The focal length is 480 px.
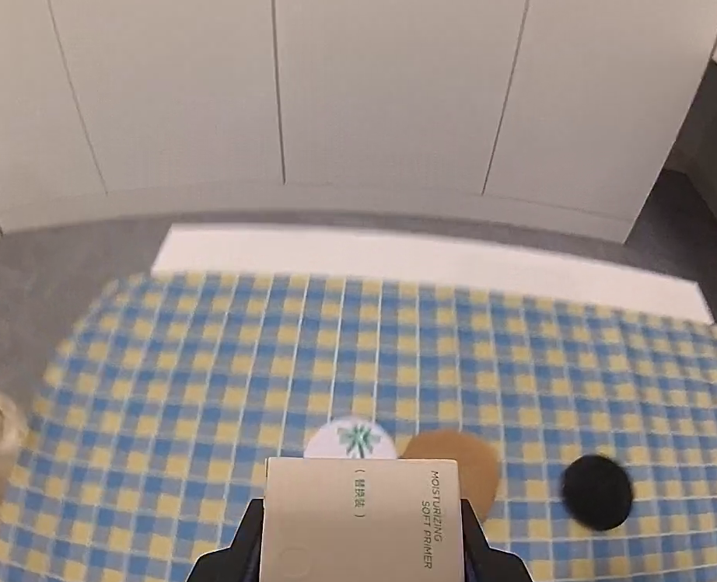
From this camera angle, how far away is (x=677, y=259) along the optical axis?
1.186 m

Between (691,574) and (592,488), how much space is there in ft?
0.355

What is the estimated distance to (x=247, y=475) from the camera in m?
0.276

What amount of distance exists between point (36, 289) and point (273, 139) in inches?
26.96

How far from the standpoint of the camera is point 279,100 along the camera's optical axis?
0.958 meters

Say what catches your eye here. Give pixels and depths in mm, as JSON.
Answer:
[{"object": "silver primer box", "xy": [363, 572], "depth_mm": 80}]

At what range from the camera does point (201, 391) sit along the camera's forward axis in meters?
0.317

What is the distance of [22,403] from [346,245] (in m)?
0.817

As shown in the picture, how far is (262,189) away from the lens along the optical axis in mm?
1129

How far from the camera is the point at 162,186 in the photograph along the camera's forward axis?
3.637 feet

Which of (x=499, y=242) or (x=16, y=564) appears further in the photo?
(x=499, y=242)

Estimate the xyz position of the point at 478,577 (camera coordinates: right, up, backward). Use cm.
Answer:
(2.3, -5.2, -7.5)

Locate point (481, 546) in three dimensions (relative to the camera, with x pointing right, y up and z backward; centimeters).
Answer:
(2.5, -5.0, -8.4)

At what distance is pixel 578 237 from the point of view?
1.193 m

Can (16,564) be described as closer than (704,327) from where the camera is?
Yes

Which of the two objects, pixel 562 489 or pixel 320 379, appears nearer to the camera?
pixel 562 489

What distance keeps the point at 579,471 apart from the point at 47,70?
1.199m

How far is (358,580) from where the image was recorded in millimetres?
79
